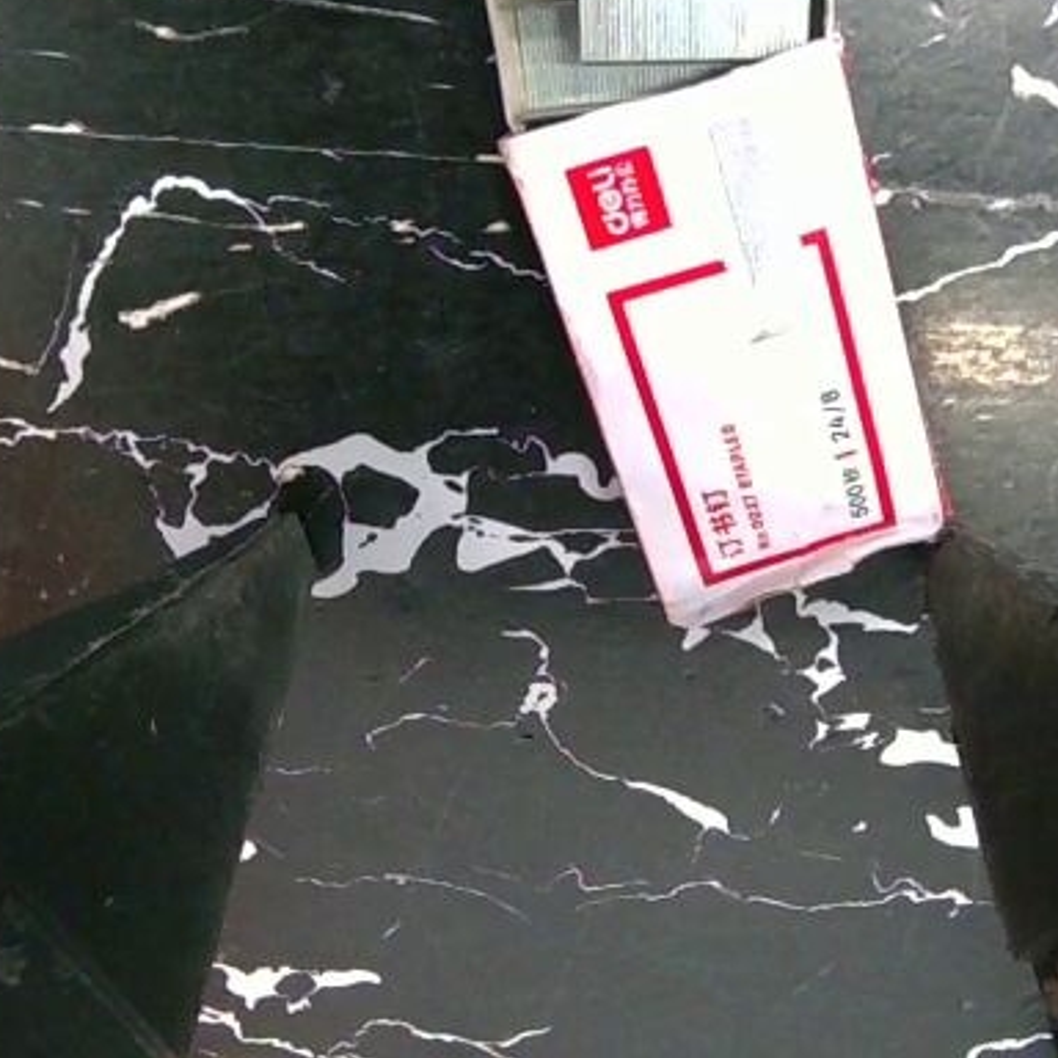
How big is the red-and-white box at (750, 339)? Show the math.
True size ≈ 6.3 cm
Edges: (669, 96), (829, 574)
Size in pixels = √((829 − 669)² + (574 − 96)²) = 504 px
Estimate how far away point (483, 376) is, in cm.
14.3
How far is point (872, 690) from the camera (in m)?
0.163
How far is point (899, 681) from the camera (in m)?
0.163
